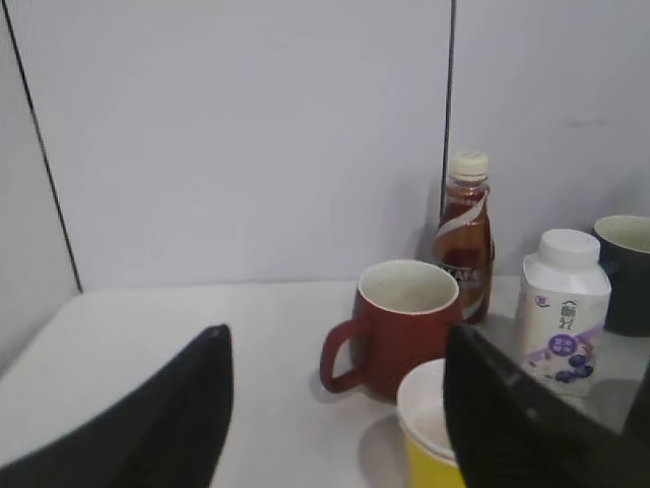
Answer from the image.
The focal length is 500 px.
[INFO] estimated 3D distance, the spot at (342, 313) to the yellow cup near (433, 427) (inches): 8.7
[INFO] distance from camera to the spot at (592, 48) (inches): 18.4
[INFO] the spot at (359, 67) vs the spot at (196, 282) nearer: spot at (359, 67)
